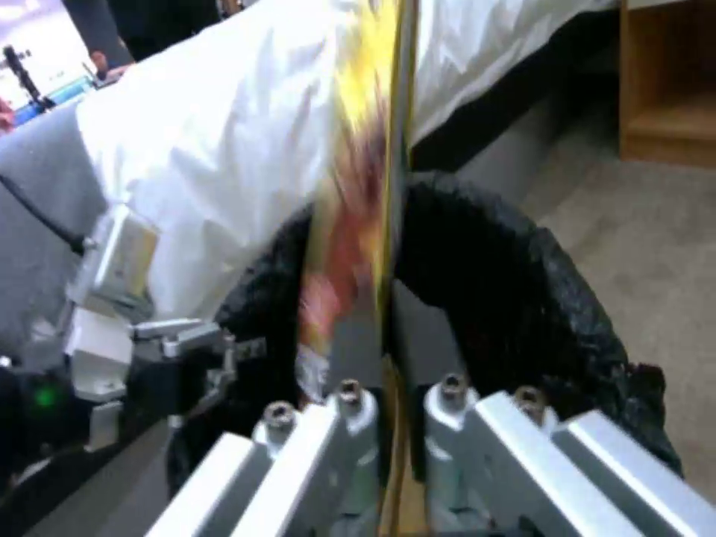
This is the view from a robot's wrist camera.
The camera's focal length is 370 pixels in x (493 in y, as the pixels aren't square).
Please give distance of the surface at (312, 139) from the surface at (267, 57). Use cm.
around 10.4 cm

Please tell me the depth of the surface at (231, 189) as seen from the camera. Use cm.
around 50.2 cm

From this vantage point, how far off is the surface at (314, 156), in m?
around 0.543 m

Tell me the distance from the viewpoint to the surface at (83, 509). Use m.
around 0.495 m

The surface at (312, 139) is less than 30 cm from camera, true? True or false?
false

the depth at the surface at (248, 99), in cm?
around 50.4 cm

